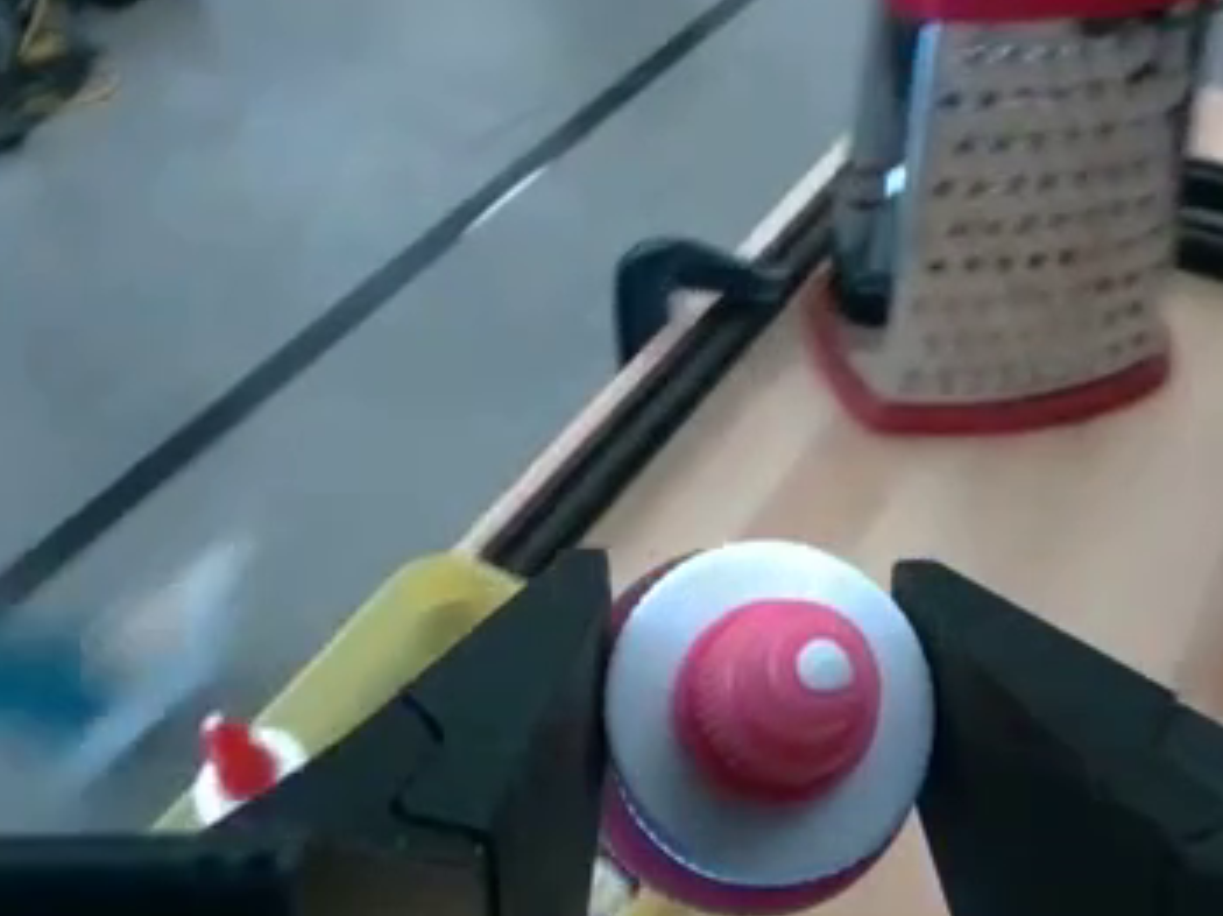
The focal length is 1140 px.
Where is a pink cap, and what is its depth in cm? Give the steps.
Position in the image: (773, 697)
Endpoints: (676, 699), (878, 699)
Apparent span = 878 − 676 = 202 px
Actual span ≈ 1.5 cm
Depth = focal length × actual span / apparent span = 1140 × 1.5 / 202 = 8.5 cm
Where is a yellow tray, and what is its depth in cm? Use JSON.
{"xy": [449, 589], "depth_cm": 37.0}
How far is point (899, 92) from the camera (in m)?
0.41
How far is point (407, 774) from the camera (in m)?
0.07
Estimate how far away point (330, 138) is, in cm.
239.0
